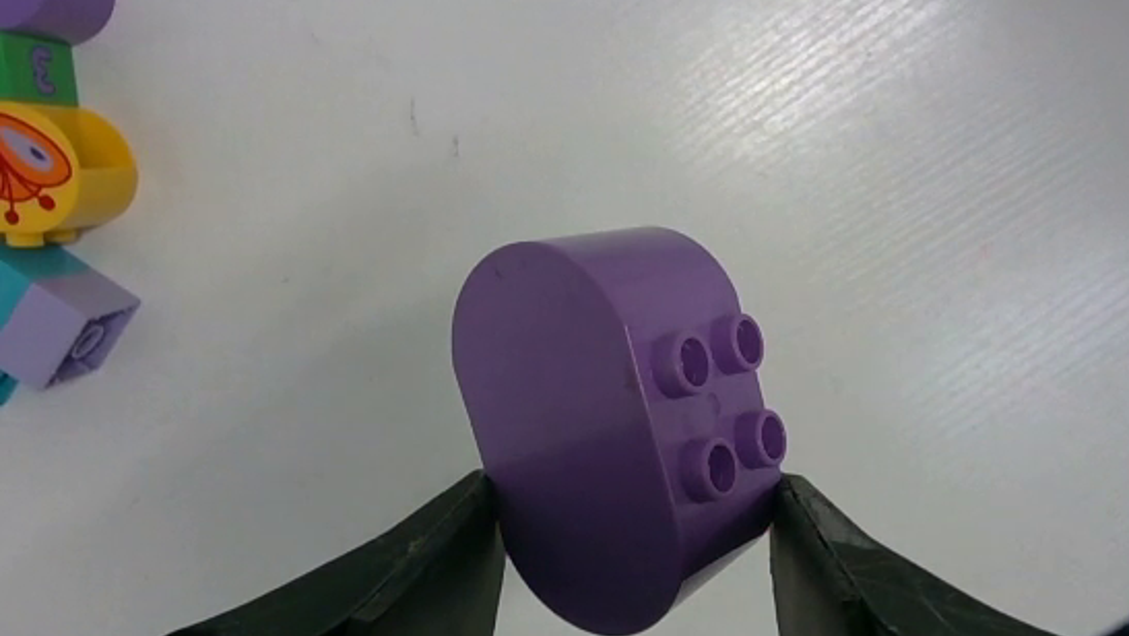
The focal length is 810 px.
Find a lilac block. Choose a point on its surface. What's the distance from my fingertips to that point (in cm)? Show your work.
Where the fingertips would meet: at (634, 490), depth ≈ 14.9 cm
Lilac block: at (607, 350), depth ≈ 11.5 cm
Forward = object depth - fingertip depth = 11.5 - 14.9 = -3.4 cm
Right of the fingertips ≈ -0.2 cm
Down from the fingertips ≈ -2.4 cm
Distance = sqrt(forward^2 + right^2 + down^2) = sqrt((-3.4)^2 + (-0.2)^2 + (-2.4)^2) = 4.2 cm
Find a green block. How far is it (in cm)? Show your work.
Location: (34, 65)
Opposite edges: (39, 38), (39, 102)
Span in the image = 102 - 38 = 64 px
Physical span ≈ 1.9 cm
Depth = focal length * physical span / span in the image = 810 * 1.9 / 64 = 24.0 cm
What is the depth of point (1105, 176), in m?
0.29
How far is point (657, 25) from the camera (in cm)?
26.7
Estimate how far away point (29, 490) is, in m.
0.30
